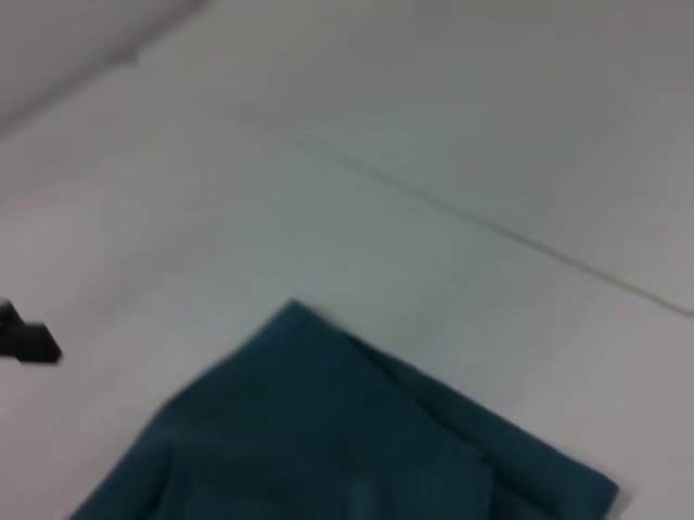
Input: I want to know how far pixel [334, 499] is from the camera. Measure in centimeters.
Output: approximately 38.2 cm
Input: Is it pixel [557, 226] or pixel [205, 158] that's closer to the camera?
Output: pixel [557, 226]
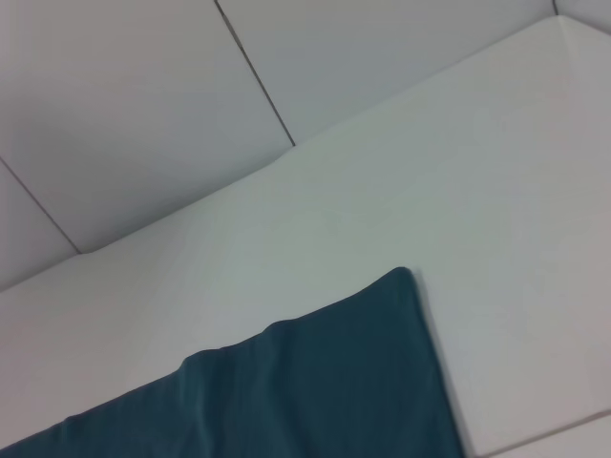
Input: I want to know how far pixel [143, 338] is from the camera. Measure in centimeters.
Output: approximately 60.6 cm
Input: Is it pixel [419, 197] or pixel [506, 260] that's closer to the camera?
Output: pixel [506, 260]
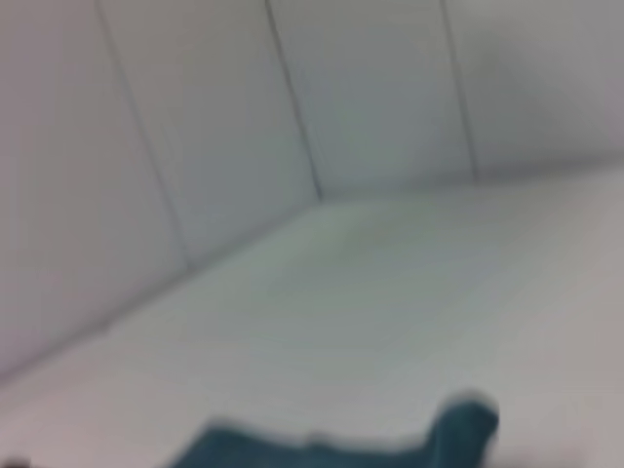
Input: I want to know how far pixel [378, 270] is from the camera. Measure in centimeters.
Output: approximately 79.9 cm
